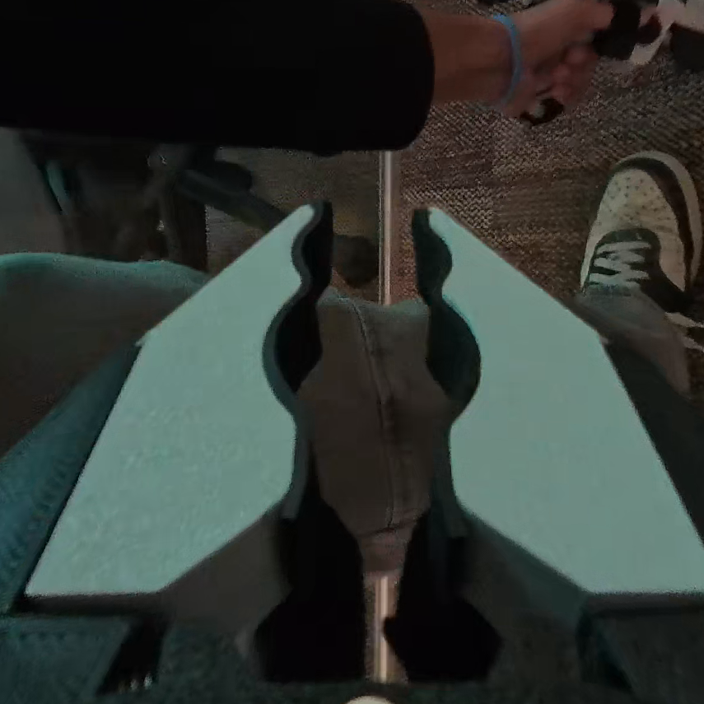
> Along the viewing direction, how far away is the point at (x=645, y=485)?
2.9 inches
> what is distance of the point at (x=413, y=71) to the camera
13.3 inches
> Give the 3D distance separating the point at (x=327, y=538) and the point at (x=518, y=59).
14.2 inches
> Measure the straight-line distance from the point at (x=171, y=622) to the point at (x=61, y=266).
9.0 inches
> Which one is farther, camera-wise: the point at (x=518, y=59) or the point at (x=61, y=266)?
the point at (x=518, y=59)
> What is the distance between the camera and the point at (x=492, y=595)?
2.9 inches
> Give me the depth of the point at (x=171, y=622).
2.6 inches
